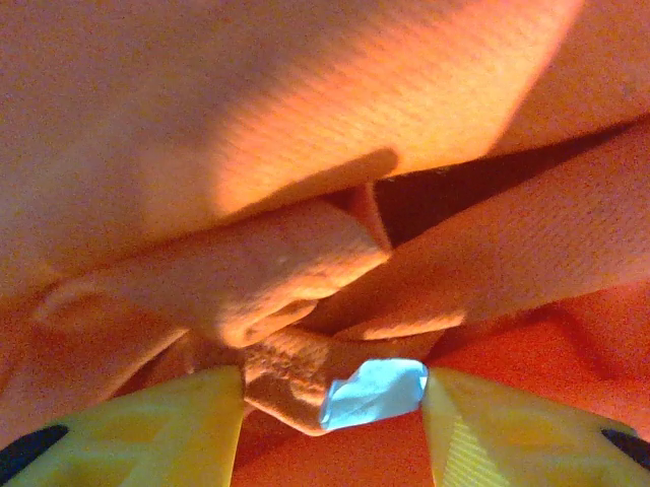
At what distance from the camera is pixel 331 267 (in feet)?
0.25

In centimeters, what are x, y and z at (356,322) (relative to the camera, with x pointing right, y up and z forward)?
(0.8, -1.9, 9.6)

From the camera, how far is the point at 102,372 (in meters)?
0.09

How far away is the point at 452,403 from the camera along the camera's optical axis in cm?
7.3

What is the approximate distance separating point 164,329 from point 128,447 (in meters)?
0.03

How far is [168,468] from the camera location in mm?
55

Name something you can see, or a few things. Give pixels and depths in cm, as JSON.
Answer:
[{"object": "small pale blue label", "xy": [373, 393], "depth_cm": 9.1}]

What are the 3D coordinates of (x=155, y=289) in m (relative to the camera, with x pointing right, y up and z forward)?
(-0.033, -0.009, 0.077)

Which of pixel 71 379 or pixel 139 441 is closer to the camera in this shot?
pixel 139 441

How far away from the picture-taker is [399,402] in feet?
0.30

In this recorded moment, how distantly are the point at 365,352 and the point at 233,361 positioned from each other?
31 mm

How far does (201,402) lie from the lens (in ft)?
0.24

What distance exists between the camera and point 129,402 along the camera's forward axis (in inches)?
2.83

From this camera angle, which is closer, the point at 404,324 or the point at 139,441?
the point at 139,441

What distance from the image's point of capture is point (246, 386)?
0.10m

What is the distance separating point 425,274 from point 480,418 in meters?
0.03

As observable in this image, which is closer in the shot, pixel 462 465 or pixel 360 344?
pixel 462 465

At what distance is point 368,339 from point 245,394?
0.03 metres
